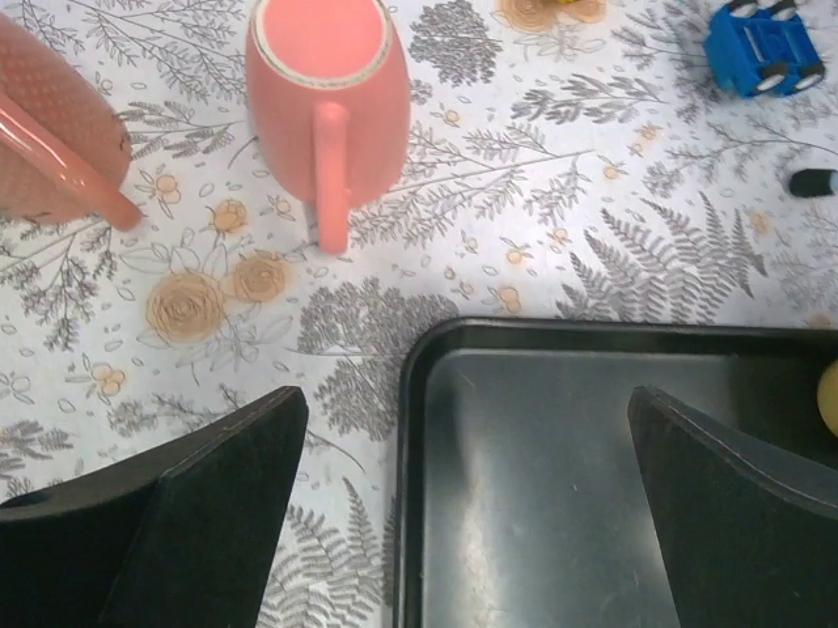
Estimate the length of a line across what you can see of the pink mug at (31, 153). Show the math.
True size ≈ 8.9 cm
Opposite edges: (31, 35), (31, 220)
Size in the image = 220 - 35 = 185 px
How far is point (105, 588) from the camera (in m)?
0.068
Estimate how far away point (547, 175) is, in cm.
35.5
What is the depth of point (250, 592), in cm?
11.2
